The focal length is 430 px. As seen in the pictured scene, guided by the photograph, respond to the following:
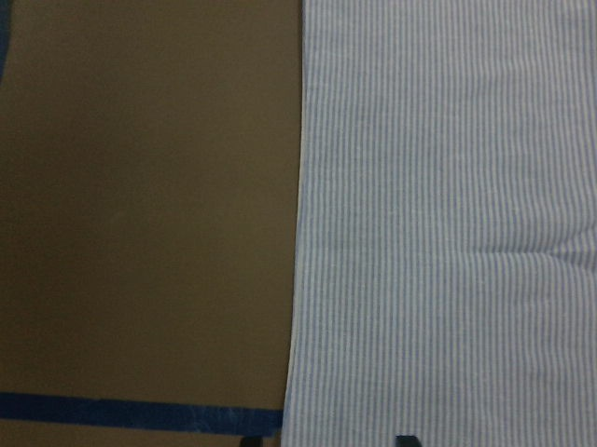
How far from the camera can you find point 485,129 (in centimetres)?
20.2

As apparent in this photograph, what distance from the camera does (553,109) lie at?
20.3 cm

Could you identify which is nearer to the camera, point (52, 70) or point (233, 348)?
point (233, 348)

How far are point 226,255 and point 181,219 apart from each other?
2.6 centimetres

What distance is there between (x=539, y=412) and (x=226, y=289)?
0.138m

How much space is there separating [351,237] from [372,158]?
3.8cm

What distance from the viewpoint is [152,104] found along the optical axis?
8.05 inches

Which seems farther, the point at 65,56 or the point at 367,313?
the point at 65,56

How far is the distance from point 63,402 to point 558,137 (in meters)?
0.246

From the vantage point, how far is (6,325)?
0.606 feet

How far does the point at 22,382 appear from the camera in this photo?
0.180 m

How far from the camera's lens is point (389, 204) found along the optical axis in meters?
0.194

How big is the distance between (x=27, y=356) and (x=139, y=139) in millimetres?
106

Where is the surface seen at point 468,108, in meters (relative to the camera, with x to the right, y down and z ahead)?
(0.080, -0.055, 0.204)

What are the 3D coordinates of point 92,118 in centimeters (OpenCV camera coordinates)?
(-9.7, -5.1, 20.4)

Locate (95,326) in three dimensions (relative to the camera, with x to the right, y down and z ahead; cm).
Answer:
(-8.7, 4.3, 18.6)

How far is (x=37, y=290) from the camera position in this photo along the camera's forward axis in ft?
0.617

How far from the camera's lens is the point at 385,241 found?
19.0cm

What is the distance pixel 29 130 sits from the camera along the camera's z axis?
0.201 m

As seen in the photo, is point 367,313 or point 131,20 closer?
point 367,313

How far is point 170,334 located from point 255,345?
3.6cm
